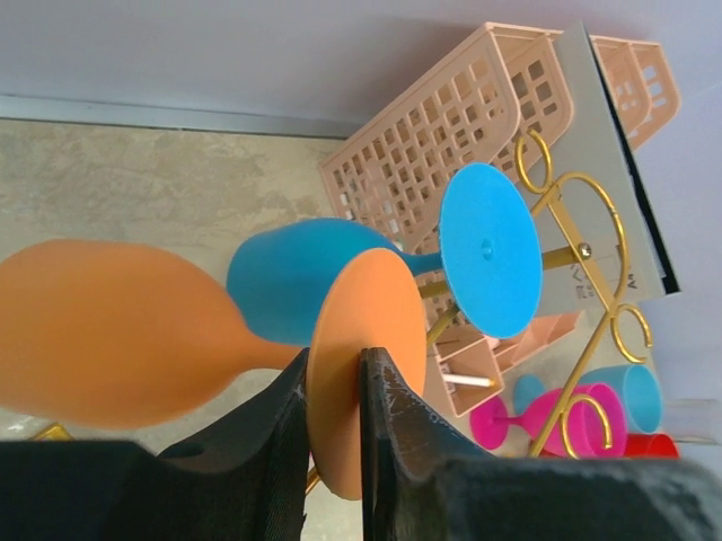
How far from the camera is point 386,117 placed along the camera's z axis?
481 millimetres

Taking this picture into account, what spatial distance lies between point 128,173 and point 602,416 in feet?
1.851

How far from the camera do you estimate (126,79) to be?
44.5cm

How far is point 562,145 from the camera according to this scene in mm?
427

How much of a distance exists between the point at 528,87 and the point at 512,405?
43.4cm

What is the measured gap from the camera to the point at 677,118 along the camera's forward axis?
888mm

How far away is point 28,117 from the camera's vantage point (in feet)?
1.425

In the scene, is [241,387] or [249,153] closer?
[241,387]

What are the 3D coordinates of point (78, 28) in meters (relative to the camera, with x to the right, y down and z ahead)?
(-0.212, -0.182, 0.367)

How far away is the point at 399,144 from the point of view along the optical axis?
1.560ft

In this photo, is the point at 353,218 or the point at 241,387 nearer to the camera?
the point at 241,387

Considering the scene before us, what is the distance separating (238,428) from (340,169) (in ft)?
1.646

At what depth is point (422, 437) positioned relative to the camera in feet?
0.261

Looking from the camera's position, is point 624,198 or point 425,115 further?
point 425,115

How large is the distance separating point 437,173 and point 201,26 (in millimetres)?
233

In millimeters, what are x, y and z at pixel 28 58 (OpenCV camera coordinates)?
(-264, -169, 389)

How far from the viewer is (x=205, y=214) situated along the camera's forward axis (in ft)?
1.640

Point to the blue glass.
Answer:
(304, 276)

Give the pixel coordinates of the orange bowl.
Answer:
[102, 333]
